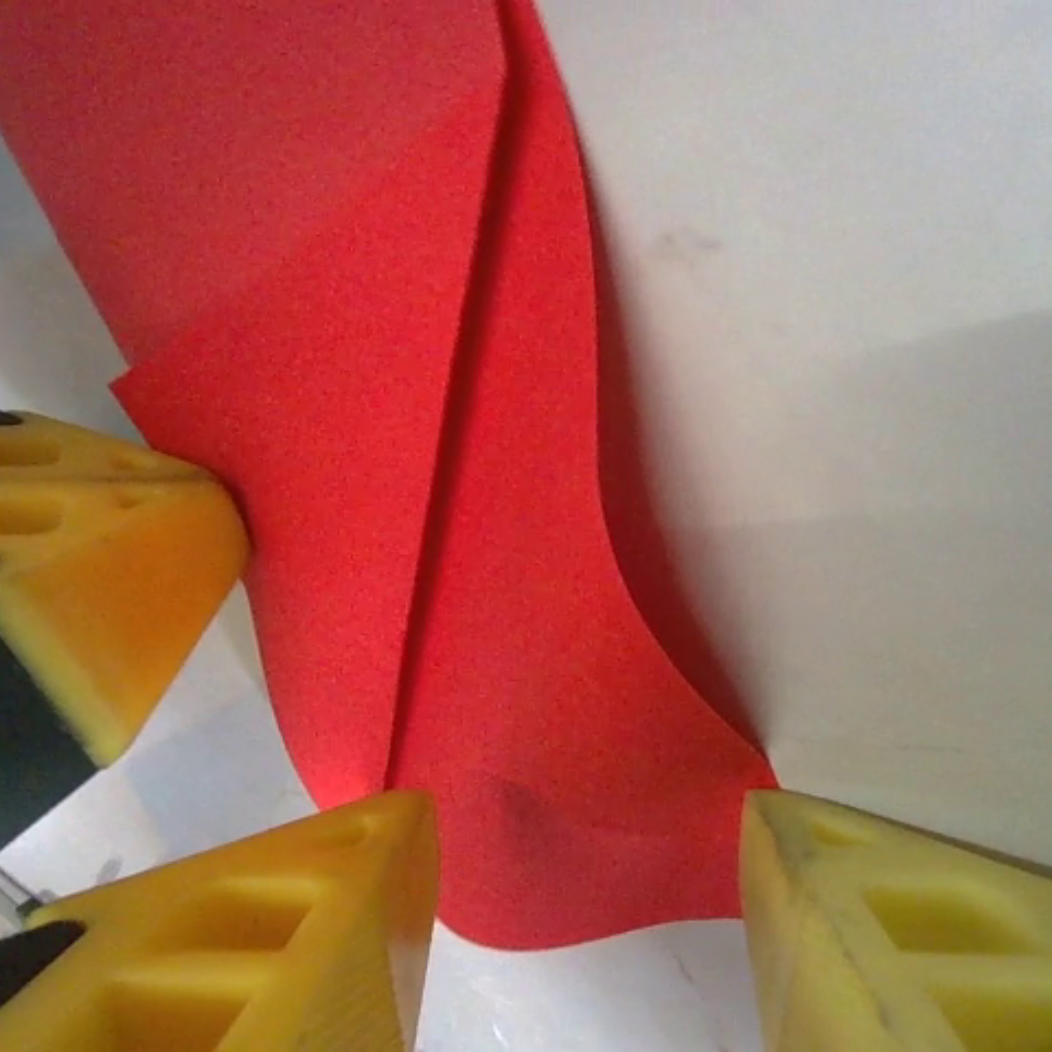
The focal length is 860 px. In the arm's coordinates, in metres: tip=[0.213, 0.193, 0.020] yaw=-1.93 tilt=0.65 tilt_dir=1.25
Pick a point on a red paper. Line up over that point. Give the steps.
Red paper: pixel (474, 658)
Where the gripper would land: (636, 787)
Error right in the image ≈ -0.026 m
Error up in the image ≈ 0.006 m
Image right, in the arm's axes = (cos(yaw), sin(yaw)) = (cos(-1.93), sin(-1.93)) = (-0.352, -0.936)
Image up, in the arm's axes = (-sin(yaw), cos(yaw)) = (0.936, -0.352)
Move = error right × image right + error up × image up = -0.026 × (-0.352, -0.936) + 0.006 × (0.936, -0.352) = (0.015, 0.022) m
Goal = tip + move = (0.213, 0.193) + (0.015, 0.022) = (0.228, 0.215) m
Length of the move = √(0.015² + 0.022²) = 0.027 m
Lined up to begin with (within 0.02 m)? 0.027 ≥ 0.02, so no
